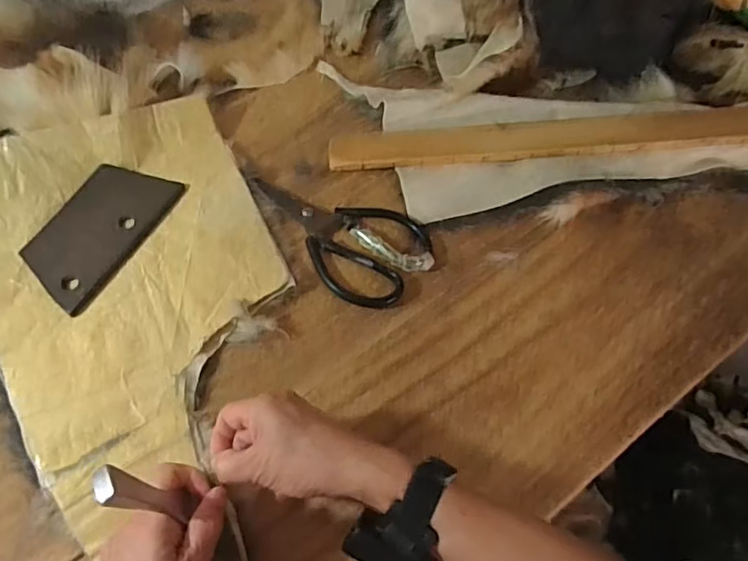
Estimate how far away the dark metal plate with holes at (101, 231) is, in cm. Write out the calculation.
Endpoints: (184, 183), (63, 311)
True span ~ 18.0 cm
Apparent span = sqrt((184 - 63)**2 + (311 - 183)**2) = 176 px
Focal length ~ 560 px
Distance from the camera = focal length * true span / apparent span = 560 * 18.0 / 176 = 57.3 cm
